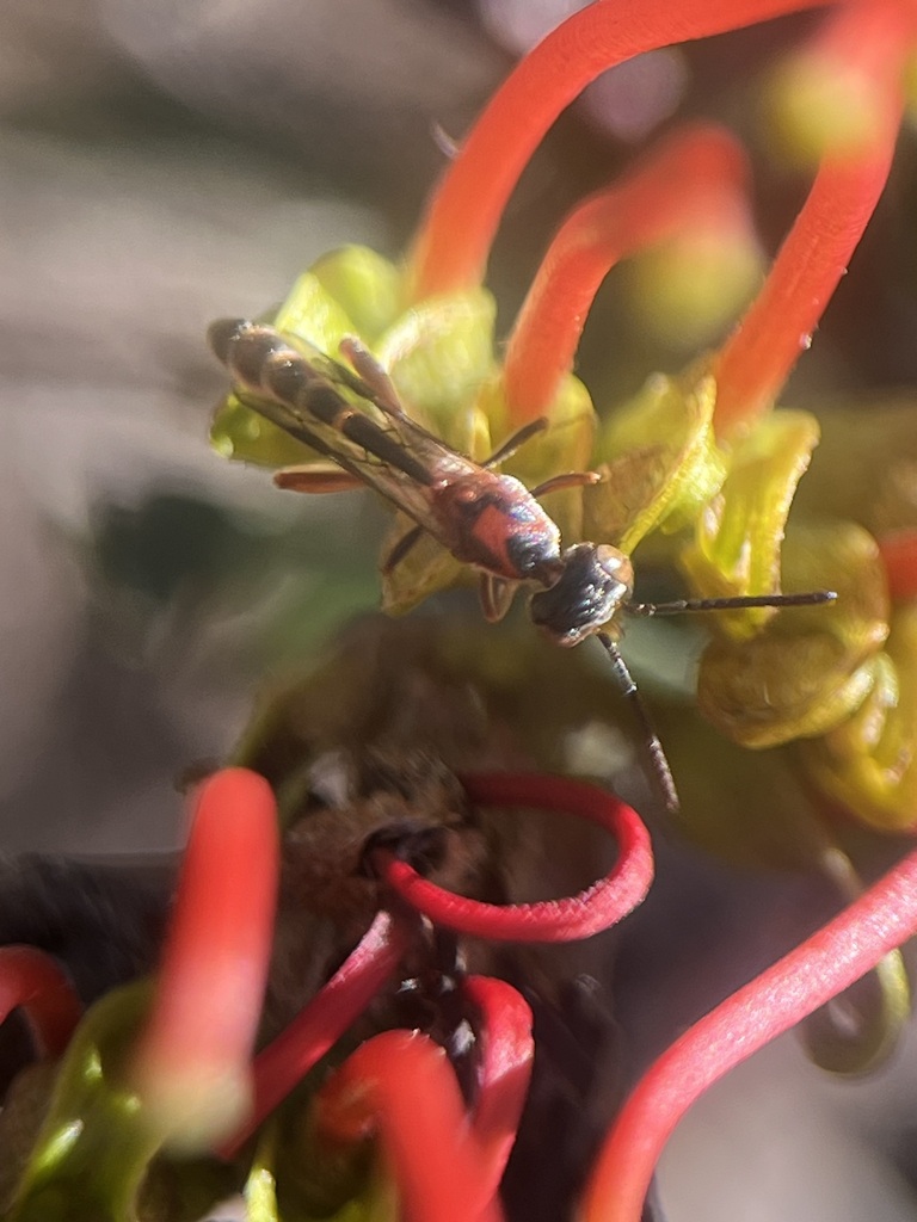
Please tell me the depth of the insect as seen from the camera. 3.5 cm.
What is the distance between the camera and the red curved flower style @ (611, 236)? 3.3 cm.
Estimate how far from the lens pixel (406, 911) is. 3.1 cm.
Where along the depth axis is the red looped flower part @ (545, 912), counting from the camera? 2.9 cm.
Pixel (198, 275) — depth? 3.7 cm.
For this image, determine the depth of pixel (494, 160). 3.4 cm.
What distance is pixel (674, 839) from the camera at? 3.3 cm.
